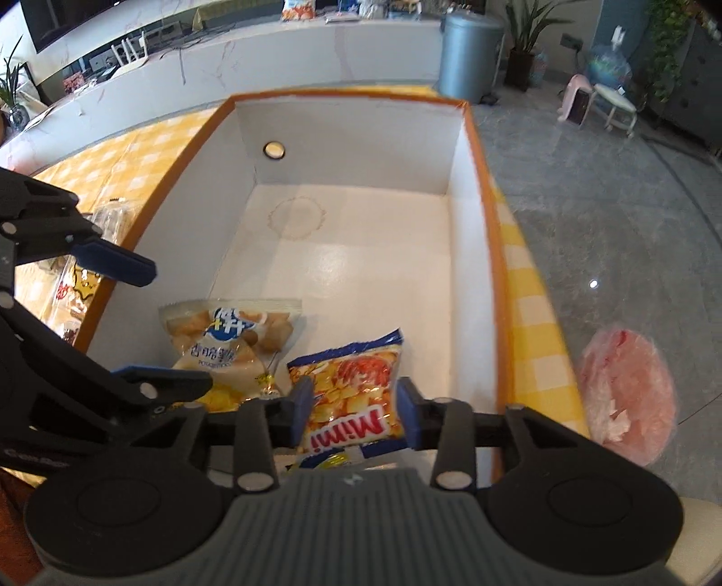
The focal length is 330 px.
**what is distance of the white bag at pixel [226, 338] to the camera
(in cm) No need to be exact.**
Roughly 20 cm.

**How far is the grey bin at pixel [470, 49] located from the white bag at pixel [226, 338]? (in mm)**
Roughly 1404 mm.

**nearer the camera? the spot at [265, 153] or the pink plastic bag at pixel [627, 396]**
The spot at [265, 153].

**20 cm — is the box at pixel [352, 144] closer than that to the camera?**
No.

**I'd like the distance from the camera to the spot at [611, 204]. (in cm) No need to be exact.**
Roughly 92 cm.

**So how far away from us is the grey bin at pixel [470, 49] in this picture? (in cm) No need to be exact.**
Roughly 100 cm.

